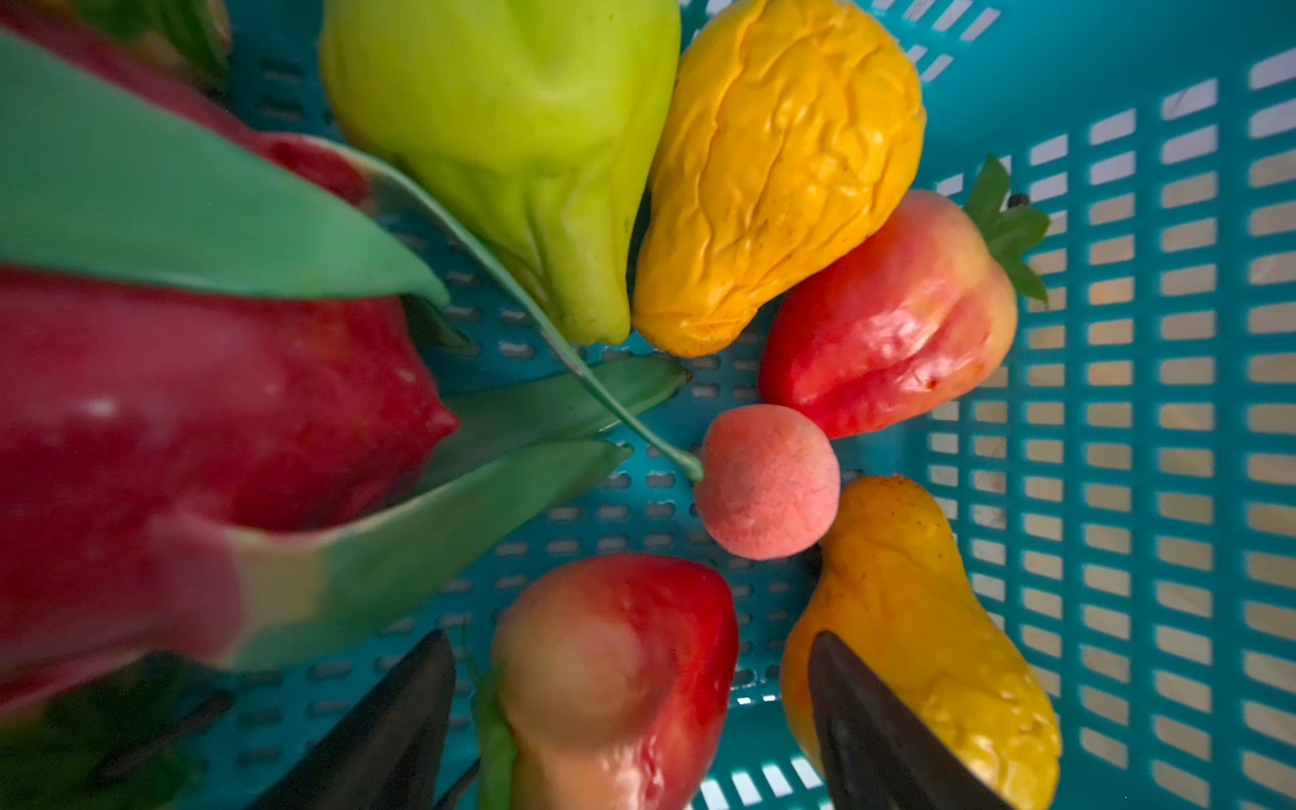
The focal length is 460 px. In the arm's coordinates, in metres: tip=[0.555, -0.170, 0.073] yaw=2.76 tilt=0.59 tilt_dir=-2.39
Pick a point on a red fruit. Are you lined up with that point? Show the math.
Red fruit: pixel (614, 653)
Going straight down, the gripper lands at: (629, 658)
Offset right in the image: about -0.003 m
Offset up in the image: about 0.001 m
Image right, in the arm's axes = (cos(yaw), sin(yaw)) = (cos(2.76), sin(2.76)) = (-0.928, 0.372)
Image up, in the arm's axes = (-sin(yaw), cos(yaw)) = (-0.372, -0.928)
Move = offset right * image right + offset up * image up = -0.003 * (-0.928, 0.372) + 0.001 * (-0.372, -0.928) = (0.002, -0.002) m
Goal = tip + move = (0.555, -0.170) + (0.002, -0.002) = (0.557, -0.172) m
Distance to move = sqrt(0.002^2 + (-0.002)^2) = 0.003 m
Lined up (within 0.02 m)? 0.003 < 0.02, so yes
